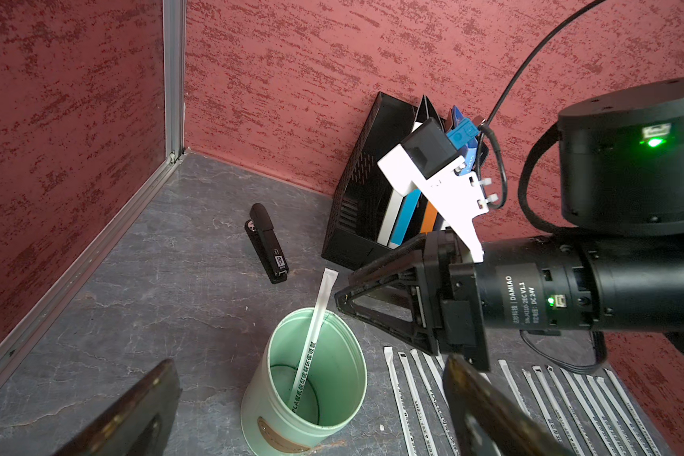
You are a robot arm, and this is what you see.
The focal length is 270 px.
How far forward until the jaws are level with the black stapler near (259,226)?

Something like 0.384 m.

How far forward until the jaws are level with the mint-green cup near (282,434)?

Something like 0.077 m.

What left/right and up/down correction puts the mint-green cup near (282,434) dead ahead of the jaws?

I'd say 0.026 m to the left and 0.198 m down.

Which direction, left or right, aligns the end effector with the black stapler near (259,226)?

Easy: left.

